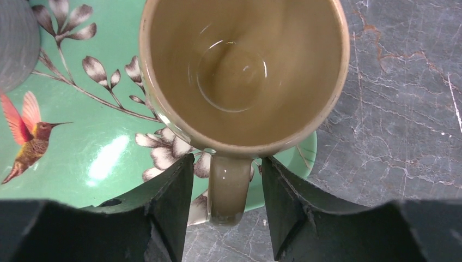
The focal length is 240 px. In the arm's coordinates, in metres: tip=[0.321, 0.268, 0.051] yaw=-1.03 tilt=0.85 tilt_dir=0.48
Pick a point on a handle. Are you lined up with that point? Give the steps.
Handle: at (230, 169)
Spot straight below the gripper: (227, 158)
Offset right in the image ≈ -0.001 m
Offset up in the image ≈ 0.001 m
Image right, in the arm's axes = (cos(yaw), sin(yaw)) = (cos(-1.03), sin(-1.03)) = (0.515, -0.857)
Image up, in the arm's axes = (-sin(yaw), cos(yaw)) = (0.857, 0.515)
Move = offset right × image right + offset up × image up = -0.001 × (0.515, -0.857) + 0.001 × (0.857, 0.515) = (0.000, 0.001) m
Target = tip + move = (0.321, 0.268) + (0.000, 0.001) = (0.321, 0.269) m
Distance to move = √(0.000² + 0.001²) = 0.001 m
Lined up (within 0.02 m)? 0.001 < 0.02, so yes
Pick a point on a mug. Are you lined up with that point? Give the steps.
Mug: at (244, 59)
Spot straight below the gripper: (227, 158)
Offset right in the image ≈ 0.013 m
Offset up in the image ≈ 0.064 m
Image right, in the arm's axes = (cos(yaw), sin(yaw)) = (cos(-1.03), sin(-1.03)) = (0.515, -0.857)
Image up, in the arm's axes = (-sin(yaw), cos(yaw)) = (0.857, 0.515)
Move = offset right × image right + offset up × image up = 0.013 × (0.515, -0.857) + 0.064 × (0.857, 0.515) = (0.062, 0.022) m
Target = tip + move = (0.321, 0.268) + (0.062, 0.022) = (0.383, 0.290) m
Distance to move = √(0.062² + 0.022²) = 0.066 m
Lined up (within 0.02 m)? 0.066 ≥ 0.02, so no
